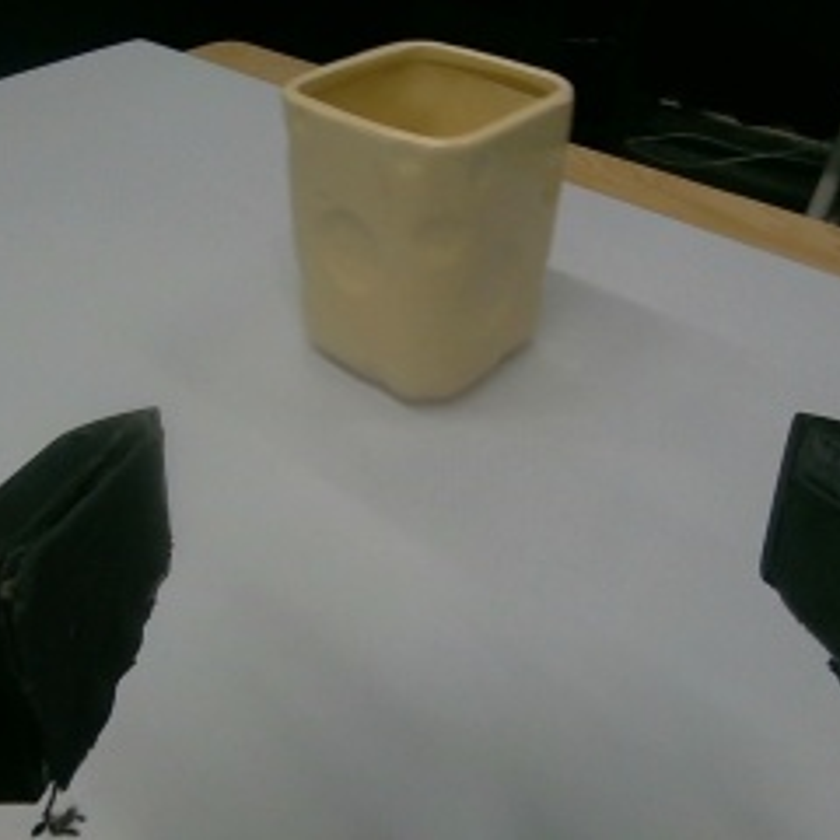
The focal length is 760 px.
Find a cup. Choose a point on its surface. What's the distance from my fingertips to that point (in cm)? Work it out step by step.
Where the fingertips would meet: at (451, 463), depth ≈ 11.2 cm
Cup: at (432, 218), depth ≈ 24.4 cm
Forward = object depth - fingertip depth = 24.4 - 11.2 = 13.2 cm
Right of the fingertips ≈ 0.4 cm
Down from the fingertips ≈ -7.1 cm
Total distance = sqrt(forward^2 + right^2 + down^2) = sqrt(13.2^2 + 0.4^2 + (-7.1)^2) = 15.0 cm
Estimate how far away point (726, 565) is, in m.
0.249
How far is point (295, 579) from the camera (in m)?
0.245
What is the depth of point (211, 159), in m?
0.473
